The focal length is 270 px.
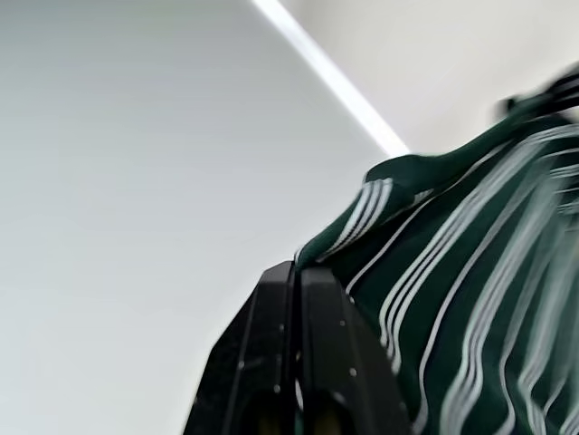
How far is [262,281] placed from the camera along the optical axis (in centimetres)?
7.8

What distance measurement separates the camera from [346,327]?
2.64 inches

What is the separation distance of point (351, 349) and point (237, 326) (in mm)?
27

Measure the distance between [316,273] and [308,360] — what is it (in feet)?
0.097

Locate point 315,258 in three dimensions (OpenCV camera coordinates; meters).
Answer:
(0.008, 0.008, 0.096)

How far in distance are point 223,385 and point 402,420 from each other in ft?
0.115

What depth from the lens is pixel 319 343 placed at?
2.44 inches

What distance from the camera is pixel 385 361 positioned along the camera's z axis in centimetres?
6.4

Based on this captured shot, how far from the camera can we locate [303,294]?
0.074 metres

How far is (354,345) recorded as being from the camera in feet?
0.209

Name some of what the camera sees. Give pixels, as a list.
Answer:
- T-shirt [453, 271]
- ceiling light strip [330, 76]

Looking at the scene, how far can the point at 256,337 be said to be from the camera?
64 millimetres

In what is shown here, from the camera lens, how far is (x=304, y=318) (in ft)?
0.220

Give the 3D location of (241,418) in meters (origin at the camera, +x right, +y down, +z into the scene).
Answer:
(-0.010, 0.034, 0.052)
